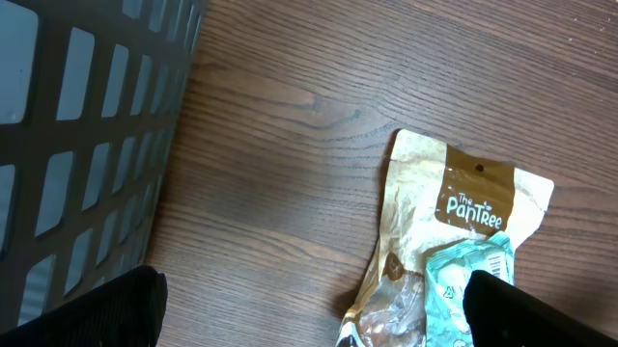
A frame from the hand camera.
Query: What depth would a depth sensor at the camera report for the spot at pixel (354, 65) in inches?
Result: 9.9 inches.
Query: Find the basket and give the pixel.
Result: (87, 125)
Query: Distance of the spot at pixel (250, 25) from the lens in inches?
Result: 9.5 inches.
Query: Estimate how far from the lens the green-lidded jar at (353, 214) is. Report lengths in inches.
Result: This photo doesn't show any green-lidded jar.
